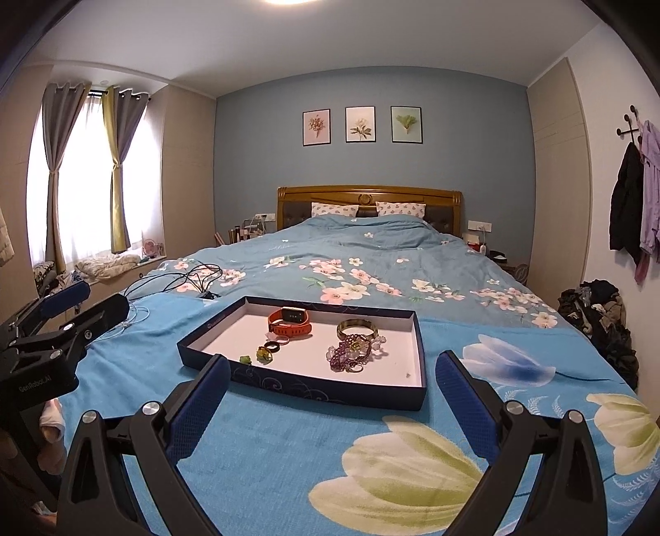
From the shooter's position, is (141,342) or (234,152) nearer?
(141,342)

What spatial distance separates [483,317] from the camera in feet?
1.935

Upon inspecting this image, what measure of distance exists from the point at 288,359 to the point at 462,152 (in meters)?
2.474

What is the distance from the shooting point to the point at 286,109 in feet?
7.278

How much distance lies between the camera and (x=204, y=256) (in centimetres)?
124.4

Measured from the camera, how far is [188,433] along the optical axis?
0.216ft

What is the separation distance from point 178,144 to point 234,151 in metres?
0.693

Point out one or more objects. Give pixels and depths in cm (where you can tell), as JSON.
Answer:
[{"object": "purple bead bracelet", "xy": [354, 351]}, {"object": "orange watch", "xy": [289, 322]}, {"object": "dark blue tray", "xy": [322, 390], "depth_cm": 23.7}, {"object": "gold bangle", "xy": [357, 330]}]

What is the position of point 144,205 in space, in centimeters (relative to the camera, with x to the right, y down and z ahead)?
(-200.6, -86.4, 207.9)

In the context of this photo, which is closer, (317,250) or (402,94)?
(317,250)

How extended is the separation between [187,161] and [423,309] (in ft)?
9.249

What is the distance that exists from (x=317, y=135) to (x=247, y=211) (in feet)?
3.776

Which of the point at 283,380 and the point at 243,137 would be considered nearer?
the point at 283,380

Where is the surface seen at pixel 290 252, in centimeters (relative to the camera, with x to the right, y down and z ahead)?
(-18.1, -14.7, 111.4)

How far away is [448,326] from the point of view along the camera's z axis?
0.379m

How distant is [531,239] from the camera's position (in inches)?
77.30

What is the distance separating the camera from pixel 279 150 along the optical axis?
239.1 centimetres

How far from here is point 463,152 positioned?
192.0cm
